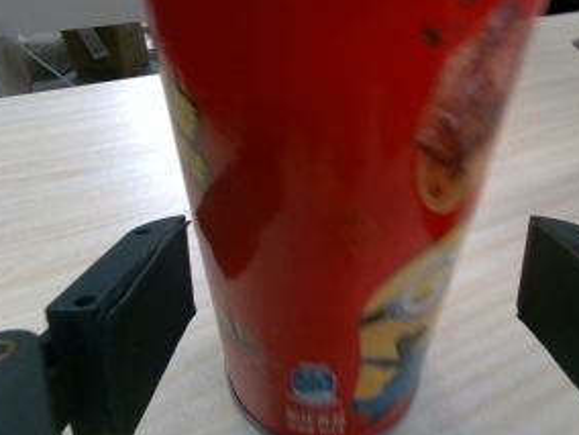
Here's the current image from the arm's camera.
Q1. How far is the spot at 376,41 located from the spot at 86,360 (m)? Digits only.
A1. 0.059

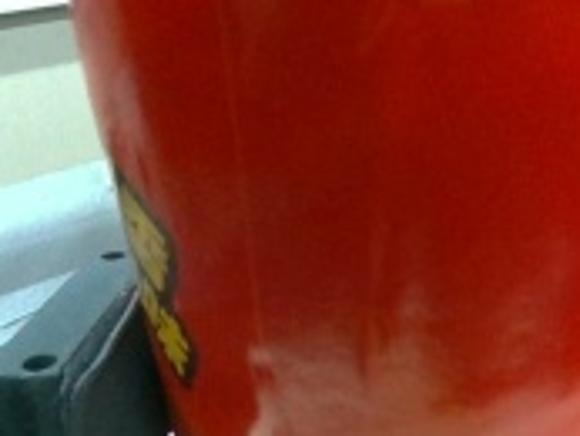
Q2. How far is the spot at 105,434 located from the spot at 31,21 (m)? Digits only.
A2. 1.539

